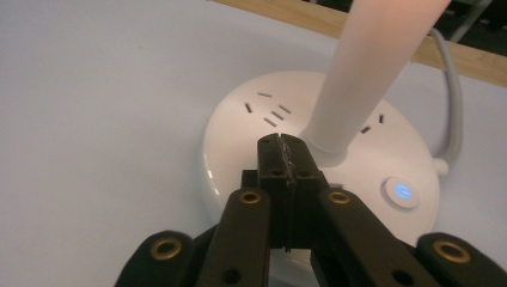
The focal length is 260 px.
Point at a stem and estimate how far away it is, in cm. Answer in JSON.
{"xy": [370, 72], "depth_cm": 8.1}
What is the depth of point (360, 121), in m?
0.100
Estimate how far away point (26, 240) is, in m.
0.117
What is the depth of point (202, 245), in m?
0.062
